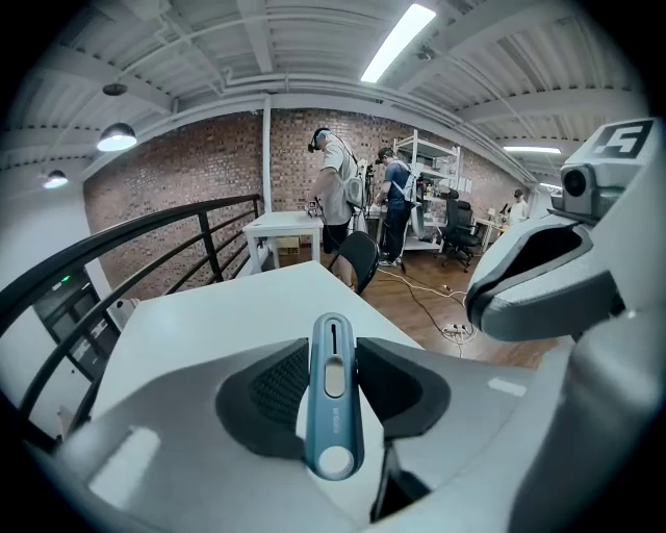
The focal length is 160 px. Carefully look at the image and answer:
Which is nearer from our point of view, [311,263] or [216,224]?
[311,263]

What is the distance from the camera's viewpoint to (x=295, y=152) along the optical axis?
2183 mm

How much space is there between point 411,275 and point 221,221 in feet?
10.665

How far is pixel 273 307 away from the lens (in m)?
0.347

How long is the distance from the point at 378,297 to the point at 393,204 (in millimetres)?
1185

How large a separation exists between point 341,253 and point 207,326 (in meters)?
0.791

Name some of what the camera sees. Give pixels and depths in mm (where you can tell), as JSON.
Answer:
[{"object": "white table", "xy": [220, 318], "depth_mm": 304}, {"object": "knife", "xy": [333, 401]}]

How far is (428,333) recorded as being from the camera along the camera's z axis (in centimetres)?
116.6

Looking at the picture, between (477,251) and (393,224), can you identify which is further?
(477,251)

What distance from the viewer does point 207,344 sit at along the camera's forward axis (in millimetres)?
239

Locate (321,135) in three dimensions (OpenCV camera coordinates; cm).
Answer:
(-12.9, -119.6, 121.8)

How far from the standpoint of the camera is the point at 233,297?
37.4 cm

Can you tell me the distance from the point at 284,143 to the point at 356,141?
1.182 m

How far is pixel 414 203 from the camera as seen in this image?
1.785 metres

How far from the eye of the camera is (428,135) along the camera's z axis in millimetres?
2323

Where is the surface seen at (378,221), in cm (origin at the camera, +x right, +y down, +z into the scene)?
(82.8, -83.2, 289.2)

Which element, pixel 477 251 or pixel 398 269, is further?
pixel 477 251

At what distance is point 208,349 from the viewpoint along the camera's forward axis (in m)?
0.230
